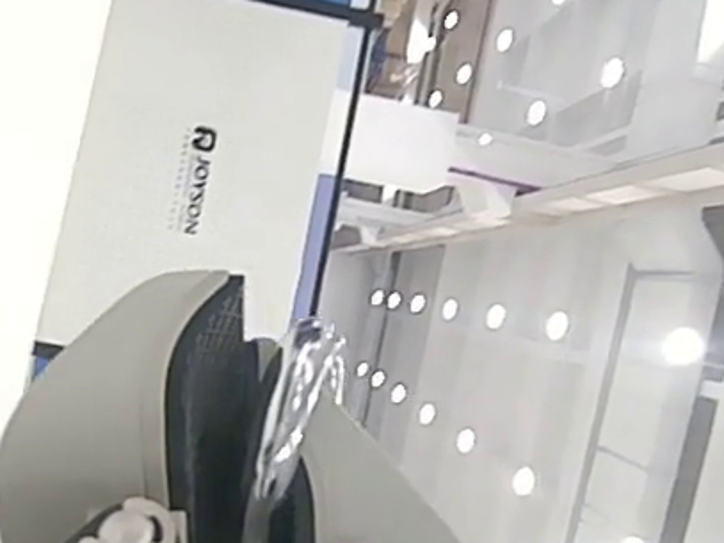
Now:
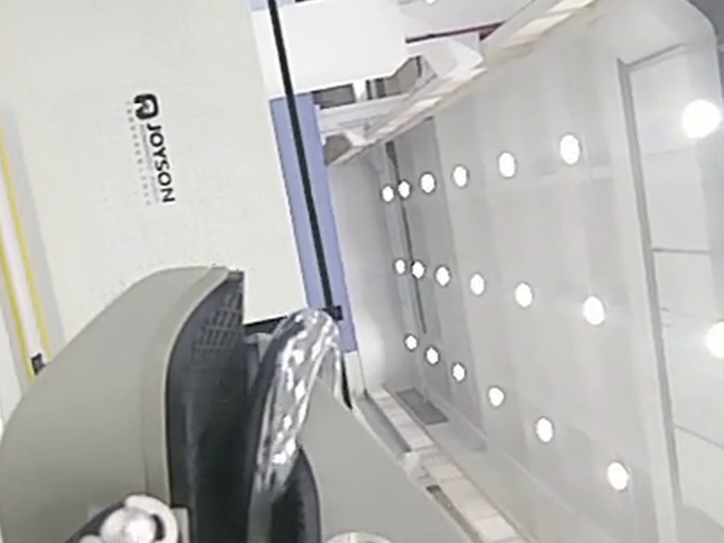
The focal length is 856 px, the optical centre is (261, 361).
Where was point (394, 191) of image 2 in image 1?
[383, 297]
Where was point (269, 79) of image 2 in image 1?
[325, 155]
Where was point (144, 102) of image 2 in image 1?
[204, 134]
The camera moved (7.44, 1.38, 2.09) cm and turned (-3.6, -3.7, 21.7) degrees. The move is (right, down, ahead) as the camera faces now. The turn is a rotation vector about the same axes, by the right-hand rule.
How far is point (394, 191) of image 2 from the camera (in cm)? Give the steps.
Same point in image 1: (383, 297)
Lens distortion: small
Without the rotation = (383, 297) rotated by (3.6, 3.7, -21.7) degrees = (397, 191)
Parallax in x = 397 − 394 = 3 px, too small to triangulate
Estimated depth ≈ 1009.0 cm
